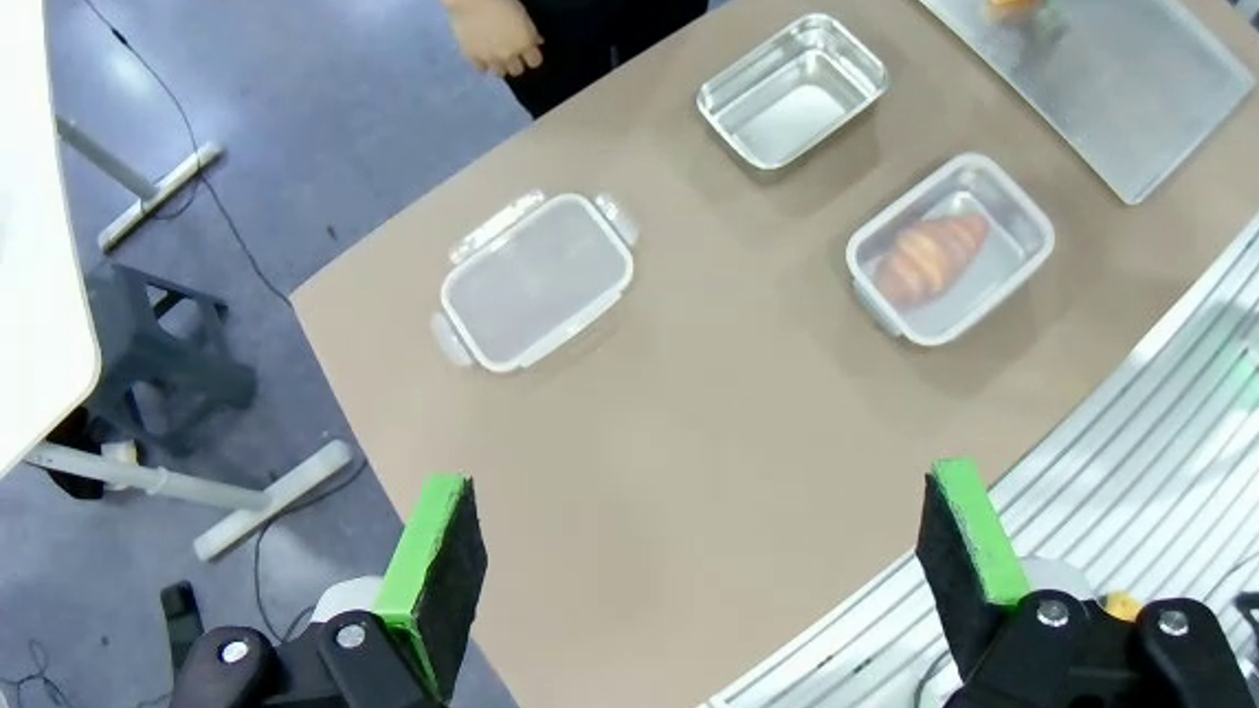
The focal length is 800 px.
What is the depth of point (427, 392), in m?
0.769
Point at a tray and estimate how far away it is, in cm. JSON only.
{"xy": [1121, 69], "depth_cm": 85.5}
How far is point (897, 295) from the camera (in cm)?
77.0
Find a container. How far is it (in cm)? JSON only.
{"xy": [970, 187], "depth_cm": 78.7}
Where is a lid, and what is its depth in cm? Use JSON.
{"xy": [543, 267], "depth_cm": 80.4}
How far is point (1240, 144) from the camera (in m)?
0.813
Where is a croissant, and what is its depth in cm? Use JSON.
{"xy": [934, 253], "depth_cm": 75.3}
